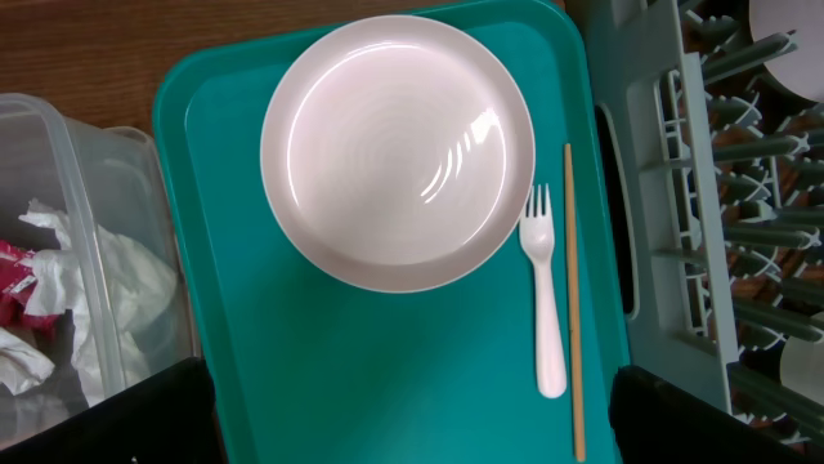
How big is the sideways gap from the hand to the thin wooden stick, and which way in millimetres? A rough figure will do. 114 mm to the right.
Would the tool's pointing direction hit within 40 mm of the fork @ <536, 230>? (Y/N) N.
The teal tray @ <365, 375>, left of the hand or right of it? Left.
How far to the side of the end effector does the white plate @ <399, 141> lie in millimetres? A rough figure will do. 10 mm to the left.
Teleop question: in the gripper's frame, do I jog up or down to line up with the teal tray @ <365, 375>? Down.
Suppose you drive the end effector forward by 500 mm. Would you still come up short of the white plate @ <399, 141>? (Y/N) N.
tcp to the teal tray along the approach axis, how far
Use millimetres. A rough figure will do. 168 mm.
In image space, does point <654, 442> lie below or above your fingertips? Below.
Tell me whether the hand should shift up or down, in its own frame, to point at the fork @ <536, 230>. Down.
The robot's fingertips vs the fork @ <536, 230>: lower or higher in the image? Lower.
